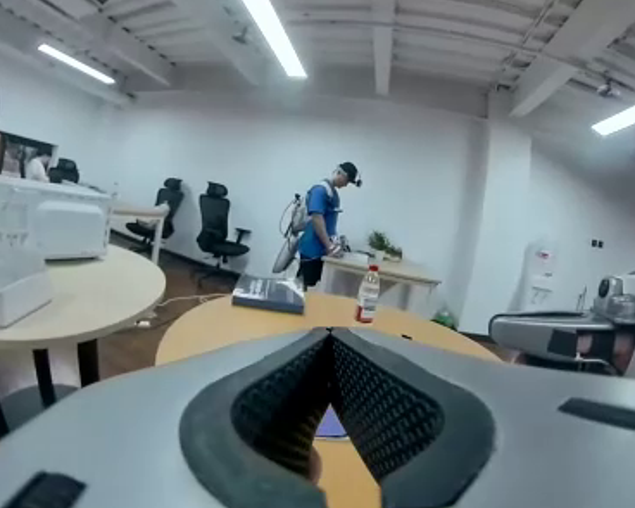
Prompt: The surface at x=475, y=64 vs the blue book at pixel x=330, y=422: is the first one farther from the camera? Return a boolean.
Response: true

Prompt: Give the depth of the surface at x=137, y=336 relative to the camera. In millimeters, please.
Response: 1725 mm

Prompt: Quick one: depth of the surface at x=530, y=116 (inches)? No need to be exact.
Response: 92 in

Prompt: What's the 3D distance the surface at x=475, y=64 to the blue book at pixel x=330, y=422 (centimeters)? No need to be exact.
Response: 328 cm

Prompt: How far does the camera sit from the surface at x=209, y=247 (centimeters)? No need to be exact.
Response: 299 cm

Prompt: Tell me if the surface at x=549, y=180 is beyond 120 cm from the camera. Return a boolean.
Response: true

